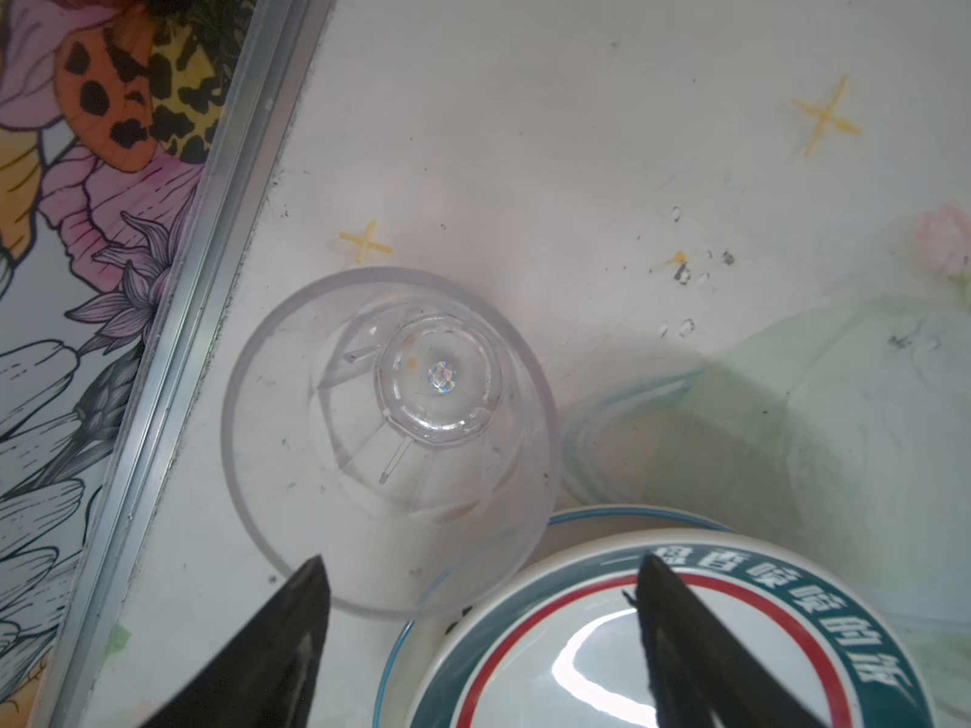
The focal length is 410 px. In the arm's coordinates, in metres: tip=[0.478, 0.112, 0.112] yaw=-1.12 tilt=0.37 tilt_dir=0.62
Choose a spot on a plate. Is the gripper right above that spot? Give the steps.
Plate: pixel (542, 660)
Going straight down, the gripper lands at: (494, 445)
Gap right in the image: about 0.022 m
Gap up in the image: about -0.075 m
Image right, in the arm's axes = (cos(yaw), sin(yaw)) = (cos(-1.12), sin(-1.12)) = (0.436, -0.900)
Image up, in the arm's axes = (-sin(yaw), cos(yaw)) = (0.900, 0.436)
Move = gap right * image right + gap up * image up = 0.022 * (0.436, -0.900) + (-0.075) * (0.900, 0.436) = (-0.058, -0.052) m
New position = tip + move = (0.478, 0.112) + (-0.058, -0.052) = (0.420, 0.060) m
Distance to move = sqrt((-0.058)^2 + (-0.052)^2) = 0.078 m
Lined up (within 0.02 m)? 0.078 >= 0.02, so no
